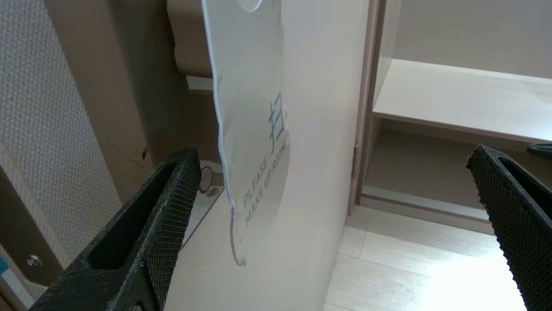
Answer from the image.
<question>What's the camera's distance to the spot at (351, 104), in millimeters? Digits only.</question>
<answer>958</answer>
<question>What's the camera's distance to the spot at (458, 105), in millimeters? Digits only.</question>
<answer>1224</answer>
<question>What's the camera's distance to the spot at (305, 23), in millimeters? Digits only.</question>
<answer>453</answer>
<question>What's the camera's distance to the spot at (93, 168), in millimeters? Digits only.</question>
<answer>162</answer>
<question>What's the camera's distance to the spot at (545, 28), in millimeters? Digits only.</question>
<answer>1226</answer>
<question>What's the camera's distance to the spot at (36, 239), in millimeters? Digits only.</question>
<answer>149</answer>
